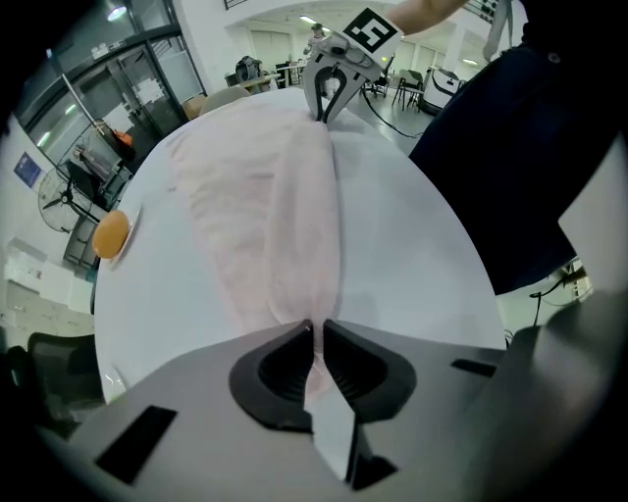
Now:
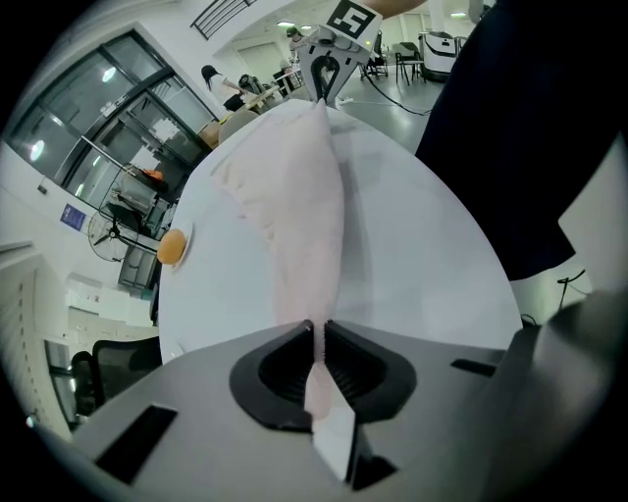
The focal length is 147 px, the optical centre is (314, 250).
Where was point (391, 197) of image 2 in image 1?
[411, 228]
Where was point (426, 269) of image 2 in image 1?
[442, 322]
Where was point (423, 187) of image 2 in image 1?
[442, 223]
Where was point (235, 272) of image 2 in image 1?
[183, 294]
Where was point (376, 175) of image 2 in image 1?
[394, 195]
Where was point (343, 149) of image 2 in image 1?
[354, 153]
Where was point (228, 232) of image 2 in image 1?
[180, 230]
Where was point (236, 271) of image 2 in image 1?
[186, 293]
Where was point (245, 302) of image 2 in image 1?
[198, 345]
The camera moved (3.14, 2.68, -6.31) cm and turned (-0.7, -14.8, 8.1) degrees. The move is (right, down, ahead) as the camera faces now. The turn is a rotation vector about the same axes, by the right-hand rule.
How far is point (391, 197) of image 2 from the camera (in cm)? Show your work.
In image 1: (411, 228)
Lens distortion: too large to triangulate
Depth by eye ≈ 17.1 cm
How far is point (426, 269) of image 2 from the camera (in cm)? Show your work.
In image 1: (442, 322)
Lens distortion: too large to triangulate
Depth by eye ≈ 13.1 cm
